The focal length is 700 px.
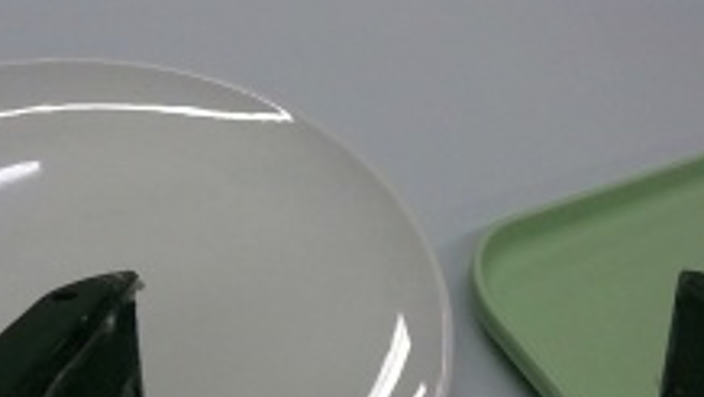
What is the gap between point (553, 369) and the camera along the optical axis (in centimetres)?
22.1

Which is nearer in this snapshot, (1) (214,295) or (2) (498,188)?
(1) (214,295)

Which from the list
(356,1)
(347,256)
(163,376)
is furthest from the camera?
(356,1)

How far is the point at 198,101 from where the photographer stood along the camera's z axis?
10.96 inches

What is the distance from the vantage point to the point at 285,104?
295mm

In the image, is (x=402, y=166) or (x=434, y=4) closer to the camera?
(x=402, y=166)

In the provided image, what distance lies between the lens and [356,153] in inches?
10.22

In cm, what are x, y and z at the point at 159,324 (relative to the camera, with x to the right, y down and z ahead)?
(-5.6, 3.7, 20.1)

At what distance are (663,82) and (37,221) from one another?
1.109 feet

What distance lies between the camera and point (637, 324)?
0.25 meters

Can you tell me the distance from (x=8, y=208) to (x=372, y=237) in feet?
0.39

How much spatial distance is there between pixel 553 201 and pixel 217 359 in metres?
0.14

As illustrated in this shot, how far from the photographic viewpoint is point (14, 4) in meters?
0.32

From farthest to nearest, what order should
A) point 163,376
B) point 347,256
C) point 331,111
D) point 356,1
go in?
1. point 356,1
2. point 331,111
3. point 347,256
4. point 163,376

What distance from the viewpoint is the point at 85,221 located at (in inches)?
8.86

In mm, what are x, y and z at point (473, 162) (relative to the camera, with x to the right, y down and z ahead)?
(51, -14, 299)

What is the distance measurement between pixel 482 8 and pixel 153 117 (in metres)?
0.23

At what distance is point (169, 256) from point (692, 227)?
222 mm

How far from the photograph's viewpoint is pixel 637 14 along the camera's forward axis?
46.9 cm

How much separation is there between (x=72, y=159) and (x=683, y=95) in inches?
12.71

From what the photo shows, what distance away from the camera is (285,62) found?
326mm

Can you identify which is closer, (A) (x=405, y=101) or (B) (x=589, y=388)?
(B) (x=589, y=388)

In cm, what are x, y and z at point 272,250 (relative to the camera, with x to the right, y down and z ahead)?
(-2.6, 1.7, 23.2)
